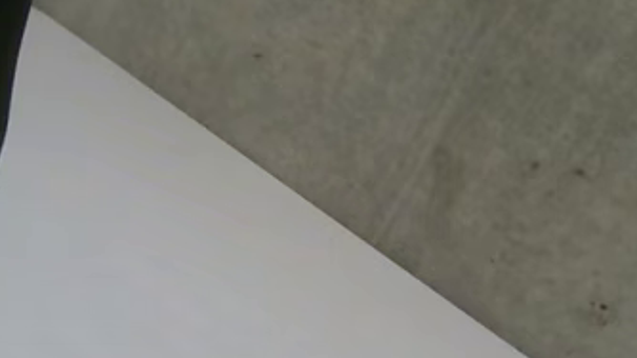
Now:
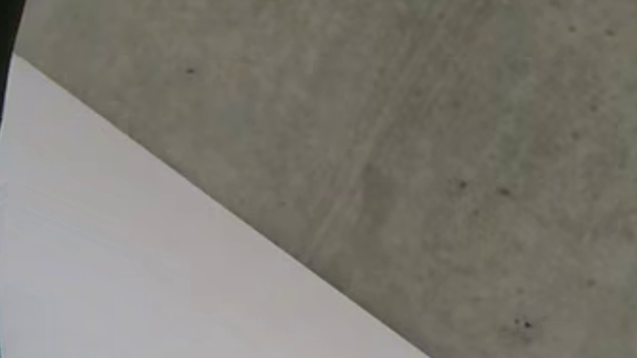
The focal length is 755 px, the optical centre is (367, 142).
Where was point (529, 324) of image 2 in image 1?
[605, 306]
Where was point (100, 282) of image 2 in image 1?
[181, 263]
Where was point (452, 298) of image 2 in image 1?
[526, 279]
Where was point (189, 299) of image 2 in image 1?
[267, 280]
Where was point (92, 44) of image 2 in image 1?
[159, 31]
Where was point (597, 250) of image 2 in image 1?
out of view
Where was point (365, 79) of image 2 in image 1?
[434, 59]
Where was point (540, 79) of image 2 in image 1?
[616, 56]
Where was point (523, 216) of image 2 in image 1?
[598, 196]
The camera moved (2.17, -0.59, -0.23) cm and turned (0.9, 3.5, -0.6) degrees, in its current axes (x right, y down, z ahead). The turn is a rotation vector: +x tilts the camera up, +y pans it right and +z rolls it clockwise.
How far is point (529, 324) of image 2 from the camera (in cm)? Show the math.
In image 1: (605, 306)
Lens distortion: small
Corrected for the turn = (605, 306) rotated by (-0.9, -3.5, 0.6) degrees = (554, 318)
Shift in x = 554 - 529 = 25 px
Pixels from centre = 554 - 367 = 187 px
Depth = (focal length × move right - pixels from centre × move ahead) / shift = (755 × 2.17 - 187 × (-0.23)) / 25 = (1638.35 - (-43.01)) / 25 = 1681.36 / 25 = 67.3 cm
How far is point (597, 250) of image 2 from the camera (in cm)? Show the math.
In image 1: out of view, so can't triangulate
Depth ≈ 63.4 cm
